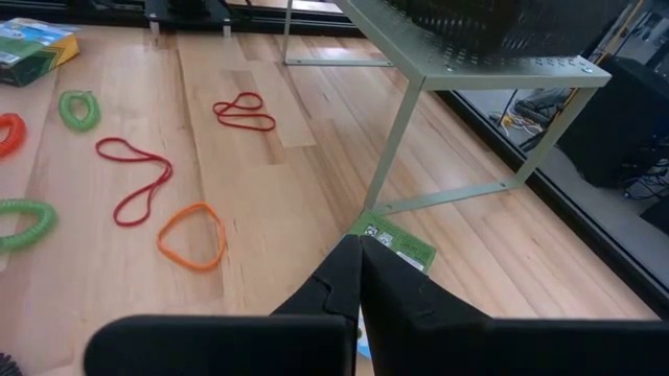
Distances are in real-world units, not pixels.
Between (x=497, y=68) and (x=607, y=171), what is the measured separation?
229.2 centimetres

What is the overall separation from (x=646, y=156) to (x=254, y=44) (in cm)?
239.9

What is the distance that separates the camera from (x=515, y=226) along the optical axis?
1.241 ft

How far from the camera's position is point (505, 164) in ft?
1.512

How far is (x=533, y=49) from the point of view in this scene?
0.853 ft

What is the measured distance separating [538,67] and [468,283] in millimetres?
204

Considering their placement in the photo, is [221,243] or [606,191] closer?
[221,243]

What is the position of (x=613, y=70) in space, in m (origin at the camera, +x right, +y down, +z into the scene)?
(1.628, -0.696, 1.933)

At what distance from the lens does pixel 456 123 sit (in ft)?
1.677

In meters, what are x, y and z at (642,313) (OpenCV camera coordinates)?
(0.303, 0.120, 0.326)

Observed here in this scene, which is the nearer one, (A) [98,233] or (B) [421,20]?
(A) [98,233]

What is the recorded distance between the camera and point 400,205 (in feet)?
1.185

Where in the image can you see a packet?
[397,242]

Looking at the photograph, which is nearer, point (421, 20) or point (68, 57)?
point (421, 20)

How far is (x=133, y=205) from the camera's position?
29.3 cm

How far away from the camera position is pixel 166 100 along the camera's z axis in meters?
0.406

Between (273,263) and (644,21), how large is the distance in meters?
3.254

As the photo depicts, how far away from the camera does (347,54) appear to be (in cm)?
60.6
